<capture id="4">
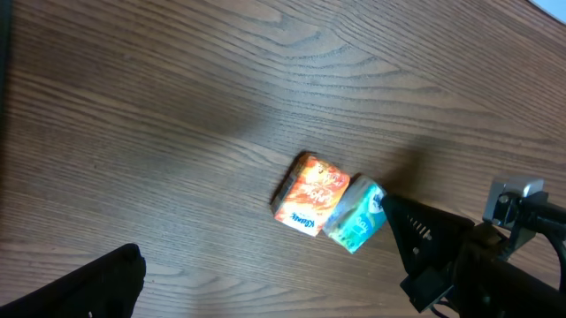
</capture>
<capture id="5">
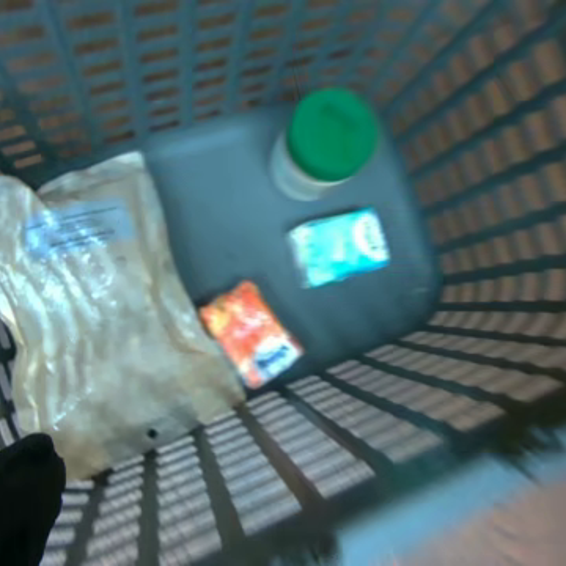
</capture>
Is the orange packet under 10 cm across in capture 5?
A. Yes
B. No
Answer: A
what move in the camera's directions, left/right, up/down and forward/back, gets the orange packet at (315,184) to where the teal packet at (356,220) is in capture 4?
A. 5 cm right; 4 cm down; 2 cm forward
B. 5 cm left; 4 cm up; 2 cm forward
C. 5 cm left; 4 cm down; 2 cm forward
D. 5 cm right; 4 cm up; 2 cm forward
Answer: A
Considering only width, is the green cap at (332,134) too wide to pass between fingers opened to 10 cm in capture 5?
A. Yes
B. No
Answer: B
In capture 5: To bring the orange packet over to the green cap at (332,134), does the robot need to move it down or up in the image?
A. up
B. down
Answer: A
